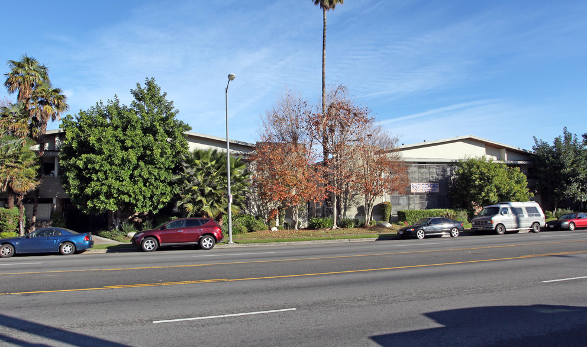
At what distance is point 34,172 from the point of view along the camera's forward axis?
2618 cm

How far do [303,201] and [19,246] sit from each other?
15.4m

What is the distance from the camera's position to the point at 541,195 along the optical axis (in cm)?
3792

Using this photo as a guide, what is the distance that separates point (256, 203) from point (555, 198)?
86.6 ft

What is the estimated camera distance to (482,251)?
1556 centimetres

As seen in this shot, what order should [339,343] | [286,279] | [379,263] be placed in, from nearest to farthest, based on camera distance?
[339,343], [286,279], [379,263]

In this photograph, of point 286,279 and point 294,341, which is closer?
point 294,341

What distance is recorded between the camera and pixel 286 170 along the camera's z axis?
26502 mm

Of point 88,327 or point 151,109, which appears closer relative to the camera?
point 88,327

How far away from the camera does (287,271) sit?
37.9ft

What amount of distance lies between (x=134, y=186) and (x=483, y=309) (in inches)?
840

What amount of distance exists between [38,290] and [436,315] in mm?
8443

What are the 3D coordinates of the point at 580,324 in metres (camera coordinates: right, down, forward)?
(4.28, 2.25, 6.09)

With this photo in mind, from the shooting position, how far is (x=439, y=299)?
7799 mm

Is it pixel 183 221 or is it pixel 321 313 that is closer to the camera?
pixel 321 313

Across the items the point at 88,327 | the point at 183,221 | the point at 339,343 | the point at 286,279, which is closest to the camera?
the point at 339,343

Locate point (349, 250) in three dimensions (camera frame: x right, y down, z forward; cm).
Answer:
(236, 324, 1748)

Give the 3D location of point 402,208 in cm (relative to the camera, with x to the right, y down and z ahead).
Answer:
(894, 289, 3408)

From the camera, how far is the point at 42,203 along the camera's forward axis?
2997 centimetres

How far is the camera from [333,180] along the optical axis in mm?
28764

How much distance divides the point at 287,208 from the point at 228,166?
29.1ft

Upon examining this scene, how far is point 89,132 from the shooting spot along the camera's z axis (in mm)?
24494

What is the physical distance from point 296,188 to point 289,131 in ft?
14.7
